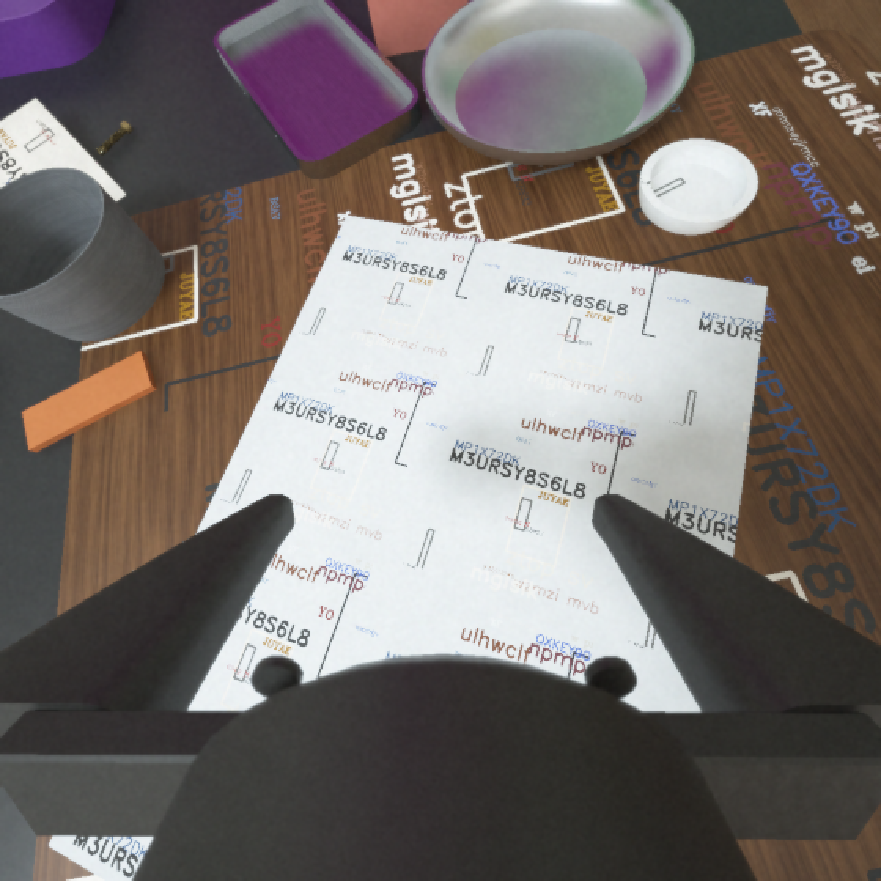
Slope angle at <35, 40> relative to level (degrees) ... 90°
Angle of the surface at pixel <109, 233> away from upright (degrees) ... 2°
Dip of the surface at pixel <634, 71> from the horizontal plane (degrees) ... 1°
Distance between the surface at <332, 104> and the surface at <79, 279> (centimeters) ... 17.6cm
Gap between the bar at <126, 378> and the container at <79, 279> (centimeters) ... 2.1cm
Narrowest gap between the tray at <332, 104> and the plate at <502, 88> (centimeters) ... 0.5cm
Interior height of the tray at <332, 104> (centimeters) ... 0.8cm
